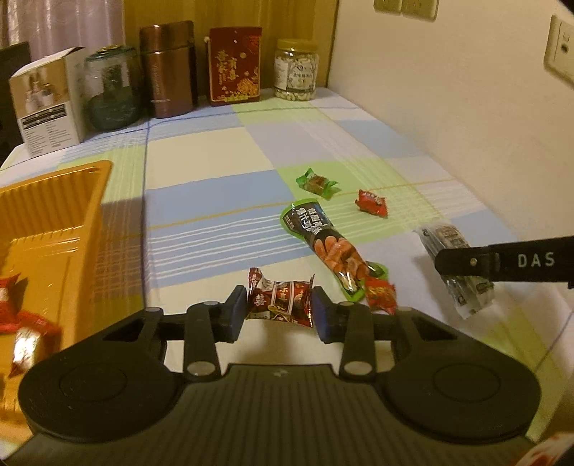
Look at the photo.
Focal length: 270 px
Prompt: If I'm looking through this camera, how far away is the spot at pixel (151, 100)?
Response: 44 cm.

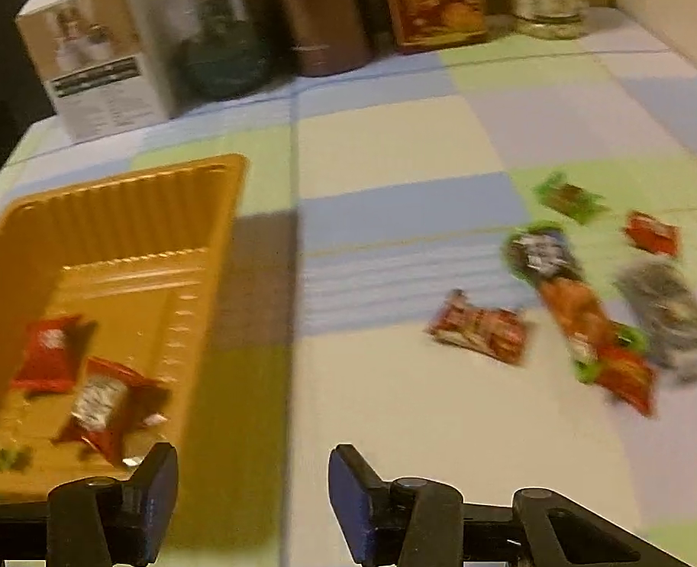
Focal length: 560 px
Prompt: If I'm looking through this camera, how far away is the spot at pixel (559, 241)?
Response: 35 cm.

